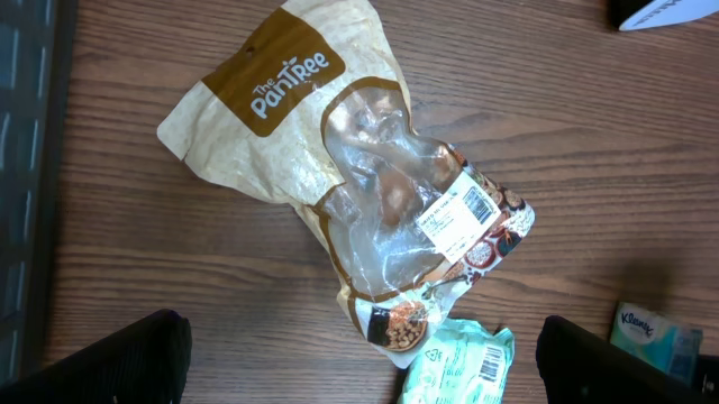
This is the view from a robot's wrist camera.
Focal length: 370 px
From where the picture was taken, the surface at column 376, row 222 is about 23 cm away.
Between the surface at column 172, row 352 and the surface at column 376, row 222, the distance is 15 cm.
Of the surface at column 172, row 352 and the surface at column 166, row 49, the one nearer the lens is the surface at column 172, row 352.
